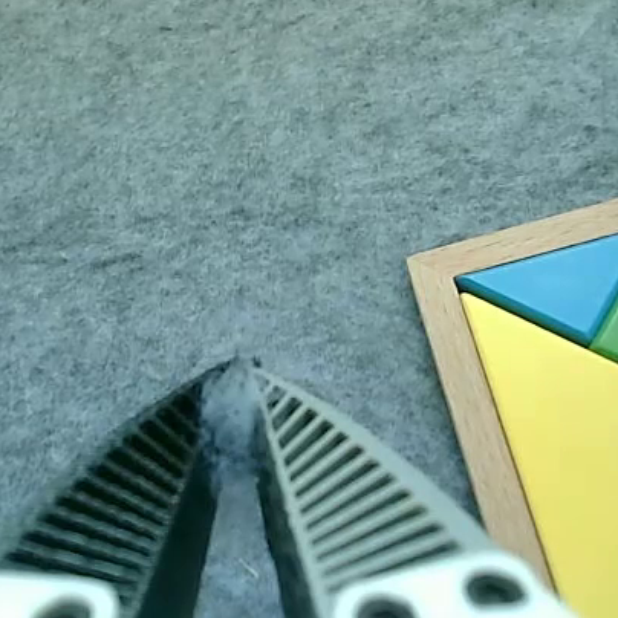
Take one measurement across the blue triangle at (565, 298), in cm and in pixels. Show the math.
True size ≈ 2.3 cm
Endpoints: (553, 252), (577, 341)
Size in the image = sqrt((577 - 553)^2 + (341 - 252)^2) = 92 px
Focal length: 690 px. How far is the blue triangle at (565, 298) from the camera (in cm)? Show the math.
Depth = focal length * true size / size in the image = 690 * 2.3 / 92 = 17.2 cm
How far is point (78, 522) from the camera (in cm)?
9.3
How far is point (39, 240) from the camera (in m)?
0.234
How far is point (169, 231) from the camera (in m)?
0.219
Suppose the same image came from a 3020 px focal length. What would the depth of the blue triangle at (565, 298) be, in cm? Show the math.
Depth = focal length * true size / size in the image = 3020 * 2.3 / 92 = 75.5 cm
